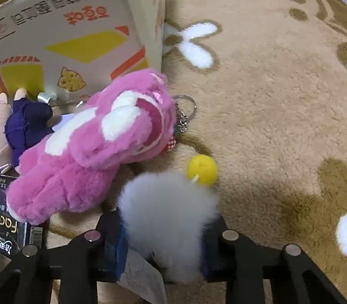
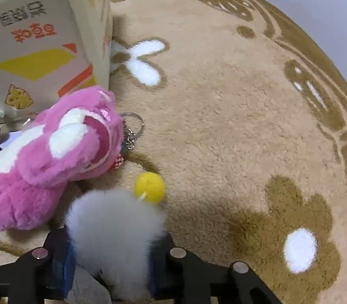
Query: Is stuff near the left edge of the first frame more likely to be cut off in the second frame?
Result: Yes
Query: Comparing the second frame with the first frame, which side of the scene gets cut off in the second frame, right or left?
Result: Left
